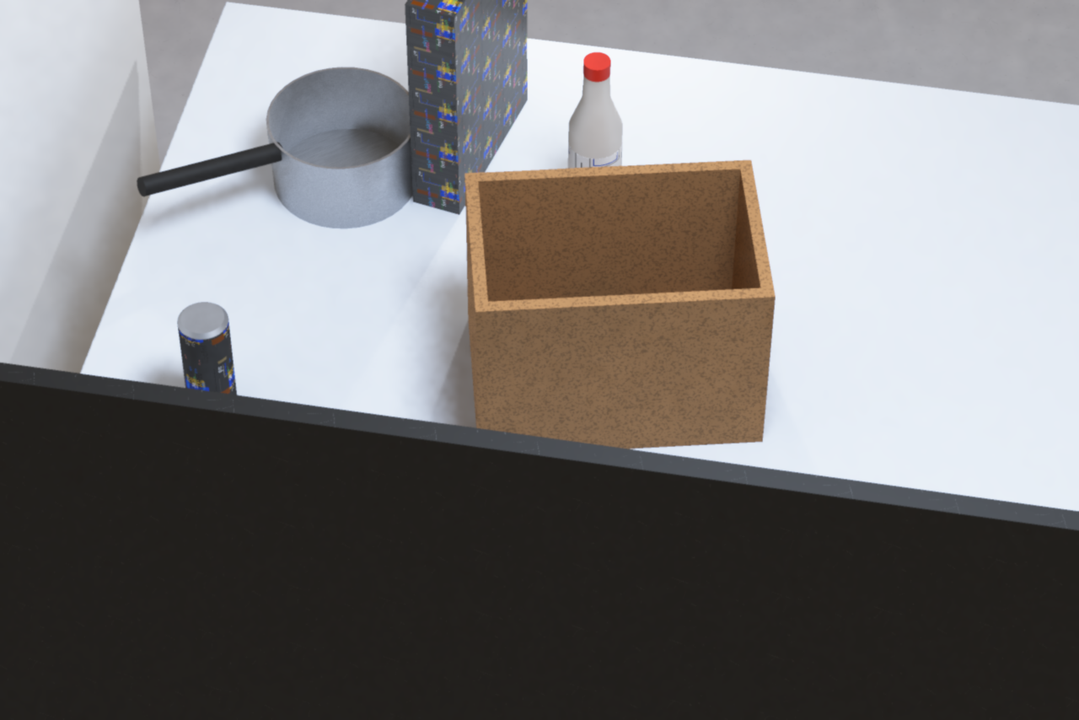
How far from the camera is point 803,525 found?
235.8cm

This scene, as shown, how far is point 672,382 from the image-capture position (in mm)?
2977

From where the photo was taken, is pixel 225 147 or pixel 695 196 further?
pixel 225 147

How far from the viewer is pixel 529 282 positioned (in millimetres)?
3122

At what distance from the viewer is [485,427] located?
9.869 ft

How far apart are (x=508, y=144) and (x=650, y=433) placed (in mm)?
491

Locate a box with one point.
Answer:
[462,90]

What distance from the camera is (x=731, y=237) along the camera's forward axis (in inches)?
121.80

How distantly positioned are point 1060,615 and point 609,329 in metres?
0.683

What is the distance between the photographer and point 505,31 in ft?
10.690

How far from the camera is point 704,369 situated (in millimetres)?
2966

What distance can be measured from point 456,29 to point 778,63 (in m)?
1.685

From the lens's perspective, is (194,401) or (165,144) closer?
(194,401)

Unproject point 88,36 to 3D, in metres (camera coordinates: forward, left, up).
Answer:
(3.386, 0.527, 0.378)

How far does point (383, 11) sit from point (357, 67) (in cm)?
134.8

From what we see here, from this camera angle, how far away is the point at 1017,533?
231.8 centimetres

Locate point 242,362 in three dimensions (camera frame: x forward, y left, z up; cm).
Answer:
(313.2, 32.1, -0.2)

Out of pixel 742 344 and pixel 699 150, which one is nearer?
pixel 742 344
